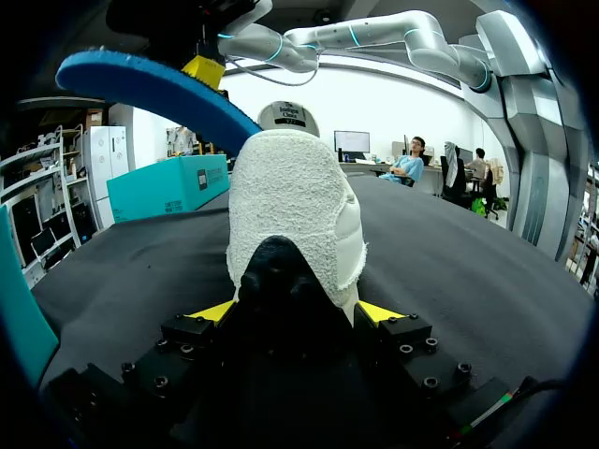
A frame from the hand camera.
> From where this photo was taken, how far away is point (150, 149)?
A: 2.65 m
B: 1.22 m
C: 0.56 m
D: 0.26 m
A
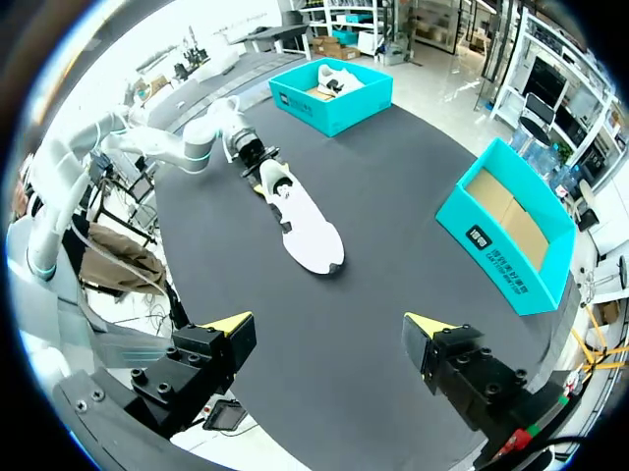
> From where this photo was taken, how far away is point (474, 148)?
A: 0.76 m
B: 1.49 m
B
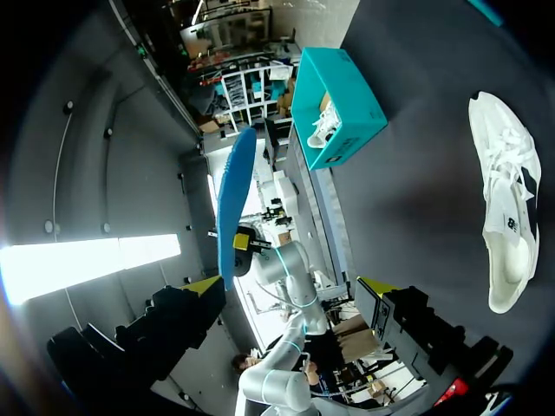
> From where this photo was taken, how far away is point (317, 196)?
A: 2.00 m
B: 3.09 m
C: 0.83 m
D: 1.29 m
D
